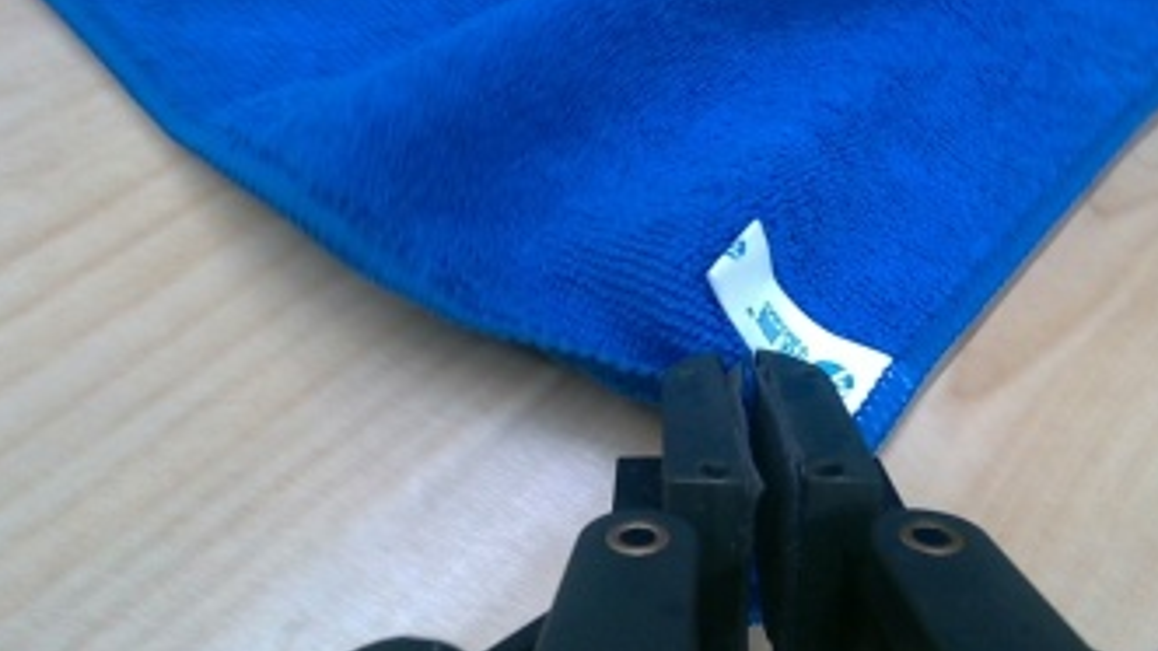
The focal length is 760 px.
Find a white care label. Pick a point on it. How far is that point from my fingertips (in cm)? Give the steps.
Where the fingertips would meet: at (727, 425), depth ≈ 11.4 cm
White care label: at (771, 323), depth ≈ 11.1 cm
Ahead = object depth - fingertip depth = 11.1 - 11.4 = -0.3 cm
Right of the fingertips ≈ 0.6 cm
Down from the fingertips ≈ -1.5 cm
Straight-line distance = √(ahead² + right² + down²) = √((-0.3)² + 0.6² + (-1.5)²) = 1.6 cm
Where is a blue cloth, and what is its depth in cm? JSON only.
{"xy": [523, 120], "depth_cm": 12.3}
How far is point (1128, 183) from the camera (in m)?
0.161
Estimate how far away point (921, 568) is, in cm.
6.6
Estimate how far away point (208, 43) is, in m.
0.139
